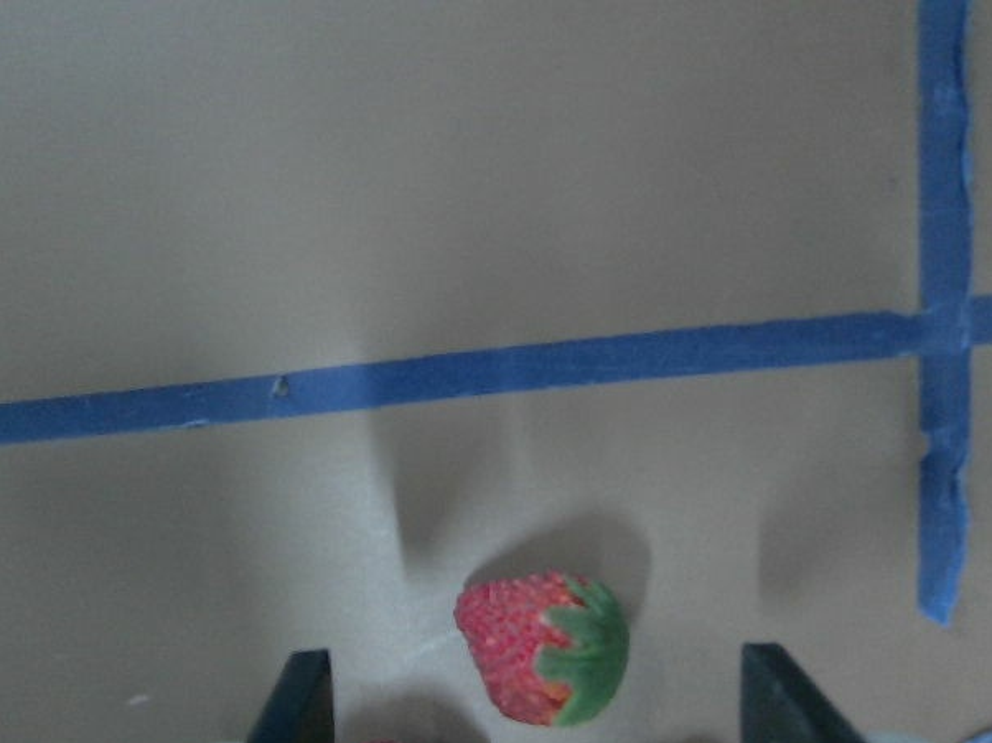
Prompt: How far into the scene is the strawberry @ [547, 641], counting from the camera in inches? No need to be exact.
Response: 6 inches

